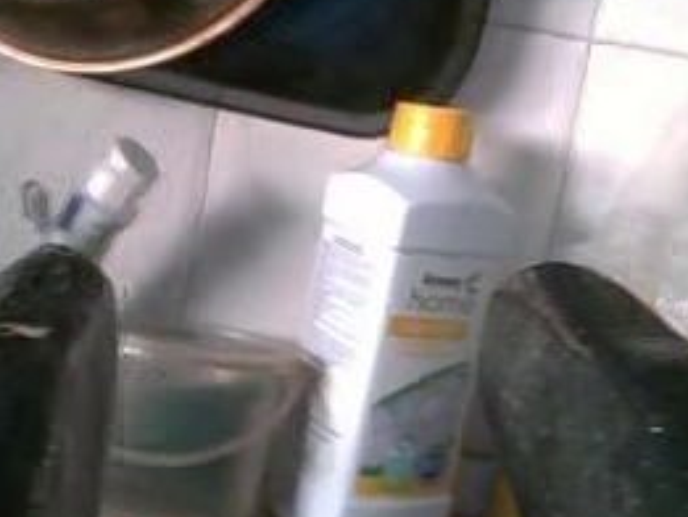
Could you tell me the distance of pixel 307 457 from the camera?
0.53 meters

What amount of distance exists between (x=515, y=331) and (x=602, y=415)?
22 millimetres

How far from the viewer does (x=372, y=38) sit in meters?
0.53

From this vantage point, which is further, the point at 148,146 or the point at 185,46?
the point at 148,146

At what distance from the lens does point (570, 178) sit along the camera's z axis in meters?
0.59

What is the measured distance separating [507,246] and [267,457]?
15.4cm

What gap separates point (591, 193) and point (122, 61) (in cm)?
26.0

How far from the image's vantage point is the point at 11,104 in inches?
22.66

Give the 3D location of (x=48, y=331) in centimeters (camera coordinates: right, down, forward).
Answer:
(-2.2, 0.5, 7.7)

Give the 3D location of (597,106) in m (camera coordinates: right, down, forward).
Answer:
(0.132, -0.081, 0.585)

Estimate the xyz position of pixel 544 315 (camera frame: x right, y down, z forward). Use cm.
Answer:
(1.7, 0.5, 9.3)

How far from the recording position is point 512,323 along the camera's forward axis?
0.10 metres

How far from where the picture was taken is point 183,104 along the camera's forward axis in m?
0.58

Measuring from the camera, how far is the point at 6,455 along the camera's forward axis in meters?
0.06

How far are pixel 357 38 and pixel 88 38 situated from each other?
13.7cm

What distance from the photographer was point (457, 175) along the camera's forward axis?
20.12 inches

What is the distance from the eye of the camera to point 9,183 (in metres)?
0.58

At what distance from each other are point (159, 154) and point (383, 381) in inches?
7.21

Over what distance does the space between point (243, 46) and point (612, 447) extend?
475 mm
